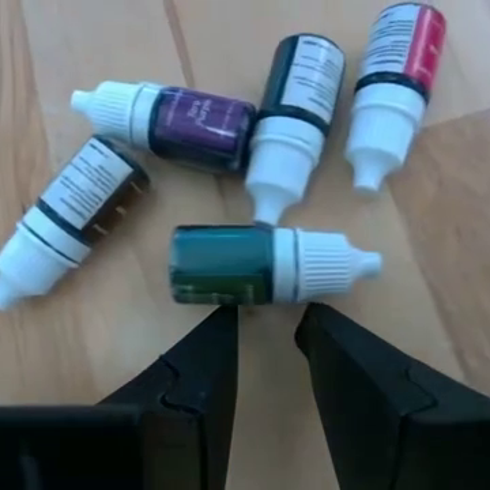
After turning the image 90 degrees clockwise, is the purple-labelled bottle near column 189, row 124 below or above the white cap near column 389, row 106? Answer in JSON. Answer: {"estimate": "above"}
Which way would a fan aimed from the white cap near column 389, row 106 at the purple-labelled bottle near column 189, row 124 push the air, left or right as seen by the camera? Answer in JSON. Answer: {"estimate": "left"}
